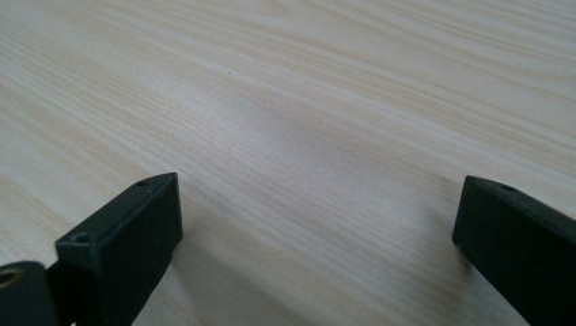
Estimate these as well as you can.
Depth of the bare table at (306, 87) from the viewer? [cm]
Approximately 12.8 centimetres.

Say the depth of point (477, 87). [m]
It's 0.129 metres away.

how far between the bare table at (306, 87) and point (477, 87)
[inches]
About 3.0 inches apart.

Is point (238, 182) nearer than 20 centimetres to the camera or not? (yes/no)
Yes

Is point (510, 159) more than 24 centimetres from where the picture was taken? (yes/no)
No

